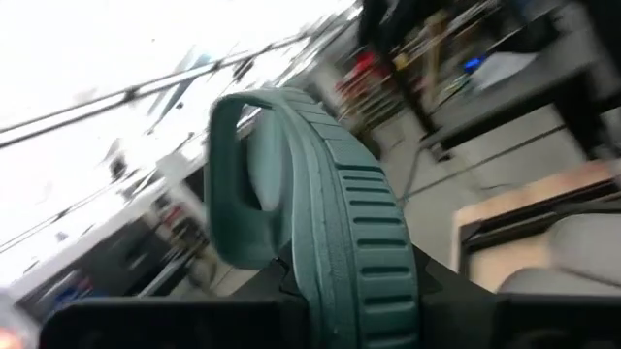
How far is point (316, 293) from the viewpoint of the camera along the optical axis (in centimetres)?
6.5

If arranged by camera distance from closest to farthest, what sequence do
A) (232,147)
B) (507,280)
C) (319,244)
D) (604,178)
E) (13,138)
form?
(319,244) → (232,147) → (507,280) → (604,178) → (13,138)

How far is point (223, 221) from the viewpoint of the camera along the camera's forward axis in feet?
0.591

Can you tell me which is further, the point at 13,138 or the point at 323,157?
the point at 13,138

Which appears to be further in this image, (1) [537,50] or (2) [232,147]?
(1) [537,50]

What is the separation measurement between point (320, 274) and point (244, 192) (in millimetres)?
125

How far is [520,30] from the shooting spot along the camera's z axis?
1018 mm

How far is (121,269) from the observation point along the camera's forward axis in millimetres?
2469

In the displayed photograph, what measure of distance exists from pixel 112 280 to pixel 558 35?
9.842 feet

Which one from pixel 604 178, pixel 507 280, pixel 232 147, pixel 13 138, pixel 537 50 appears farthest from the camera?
pixel 13 138

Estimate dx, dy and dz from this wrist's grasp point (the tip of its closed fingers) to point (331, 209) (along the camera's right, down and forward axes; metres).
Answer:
(-0.006, -0.012, -0.037)

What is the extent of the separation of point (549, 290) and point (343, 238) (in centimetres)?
33.7

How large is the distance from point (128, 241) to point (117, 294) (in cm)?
40.7

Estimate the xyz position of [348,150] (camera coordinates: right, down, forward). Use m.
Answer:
(0.010, -0.007, 0.086)

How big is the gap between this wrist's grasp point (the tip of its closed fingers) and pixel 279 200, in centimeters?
6.6

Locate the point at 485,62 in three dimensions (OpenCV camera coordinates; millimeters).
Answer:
(583, -390, 1055)

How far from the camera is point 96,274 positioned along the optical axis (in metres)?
2.354

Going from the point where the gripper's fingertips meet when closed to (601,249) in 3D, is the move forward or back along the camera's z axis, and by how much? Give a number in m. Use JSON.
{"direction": "forward", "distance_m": 0.194}

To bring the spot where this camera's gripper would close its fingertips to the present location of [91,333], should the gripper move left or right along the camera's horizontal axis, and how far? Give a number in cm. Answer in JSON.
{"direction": "left", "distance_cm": 3.5}

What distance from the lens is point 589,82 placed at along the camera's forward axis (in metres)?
0.736

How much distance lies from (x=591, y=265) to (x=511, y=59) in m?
0.918

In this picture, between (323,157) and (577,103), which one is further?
(577,103)

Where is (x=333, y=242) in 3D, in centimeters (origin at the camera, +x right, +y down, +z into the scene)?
(0.4, 1.4, 6.7)

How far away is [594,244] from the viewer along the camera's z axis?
0.311m

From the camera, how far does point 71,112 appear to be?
7.605 ft

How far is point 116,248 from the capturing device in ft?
8.203

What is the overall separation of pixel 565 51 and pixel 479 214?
21.39 inches
